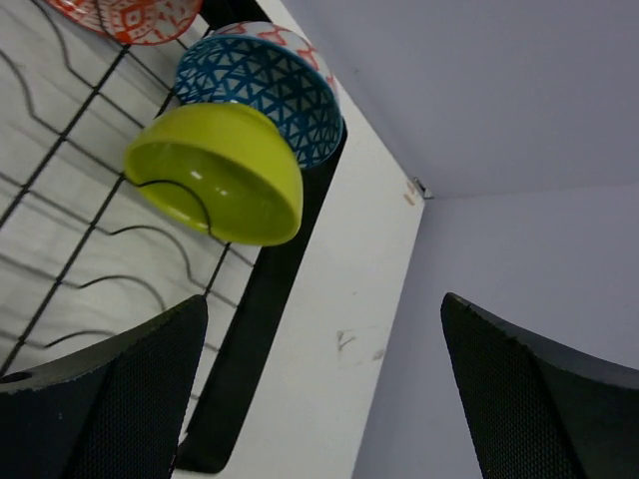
What's the fingertip-to-target distance if the target is the slotted lime bowl at [214, 170]? [mm]
157

